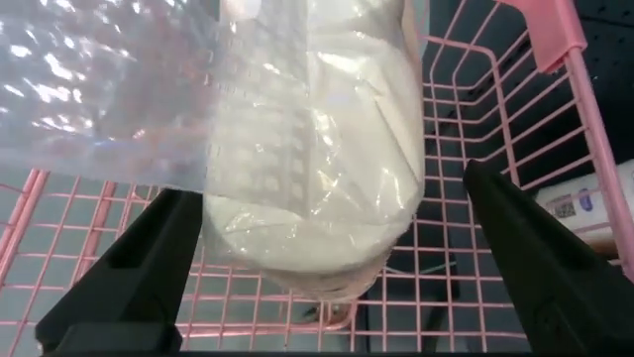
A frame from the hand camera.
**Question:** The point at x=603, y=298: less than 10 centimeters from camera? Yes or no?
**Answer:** yes

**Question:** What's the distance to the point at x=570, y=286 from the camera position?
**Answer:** about 7 centimeters

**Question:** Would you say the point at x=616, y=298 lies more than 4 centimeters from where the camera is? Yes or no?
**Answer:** yes

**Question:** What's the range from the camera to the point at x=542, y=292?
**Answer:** about 8 centimeters

